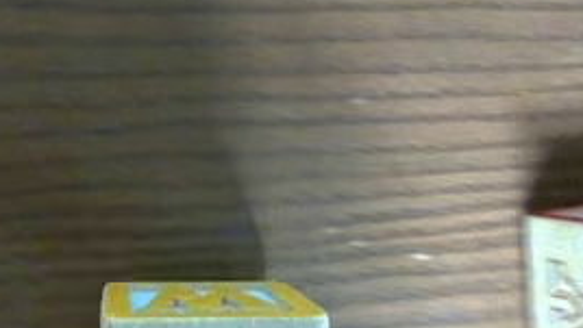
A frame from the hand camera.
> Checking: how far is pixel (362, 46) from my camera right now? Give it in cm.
13.2 centimetres.
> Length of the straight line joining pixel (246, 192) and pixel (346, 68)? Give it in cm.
2.9 centimetres.
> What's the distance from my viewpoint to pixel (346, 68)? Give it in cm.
13.1 centimetres.
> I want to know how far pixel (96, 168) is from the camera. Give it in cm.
11.3 centimetres.
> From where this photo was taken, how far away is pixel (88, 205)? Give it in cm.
11.2 centimetres.
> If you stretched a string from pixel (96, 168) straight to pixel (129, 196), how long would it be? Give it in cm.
0.7 centimetres.
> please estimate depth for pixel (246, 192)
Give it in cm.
12.3 centimetres.
